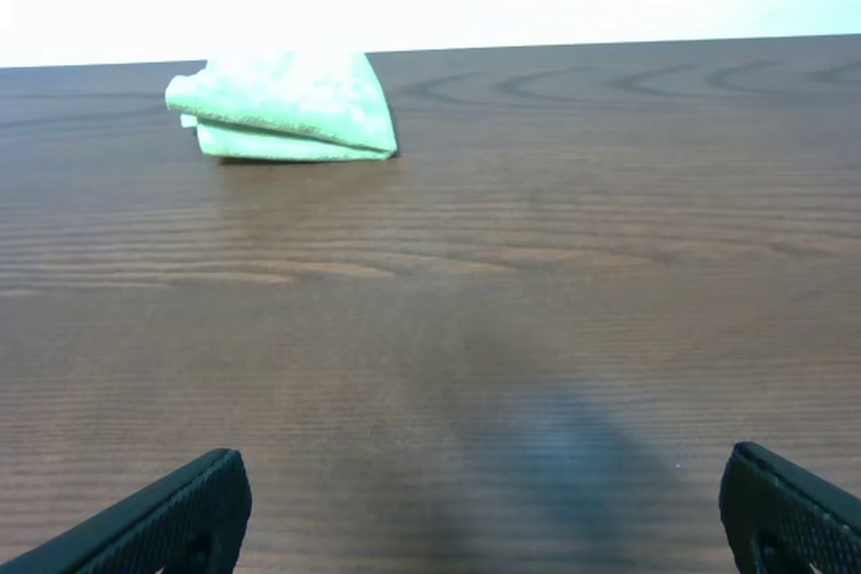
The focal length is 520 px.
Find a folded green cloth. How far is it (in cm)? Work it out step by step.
Location: (289, 106)
Opposite edges: (168, 105), (388, 105)
Span in the image = 388 - 168 = 220 px
Real span ~ 15.3 cm
Depth = focal length * real span / span in the image = 520 * 15.3 / 220 = 36.2 cm
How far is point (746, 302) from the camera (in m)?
0.300
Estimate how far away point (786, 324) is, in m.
0.288
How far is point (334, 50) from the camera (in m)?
0.397
